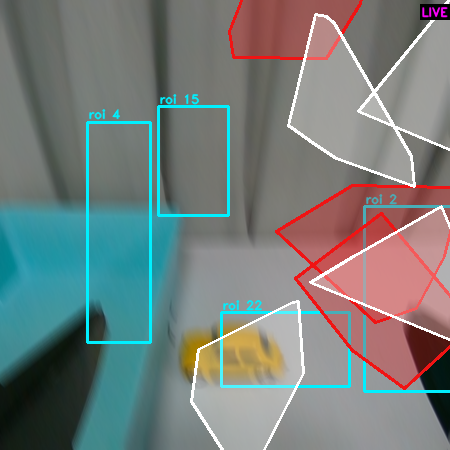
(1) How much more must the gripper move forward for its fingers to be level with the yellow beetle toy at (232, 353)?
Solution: 17.1 centimeters.
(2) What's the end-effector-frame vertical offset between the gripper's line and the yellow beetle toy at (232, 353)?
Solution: 21.0 centimeters down.
